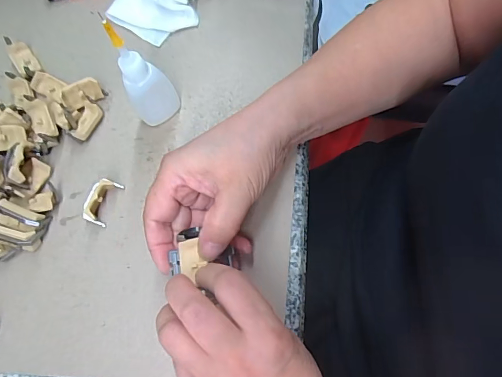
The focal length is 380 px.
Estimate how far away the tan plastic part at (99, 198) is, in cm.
29.5
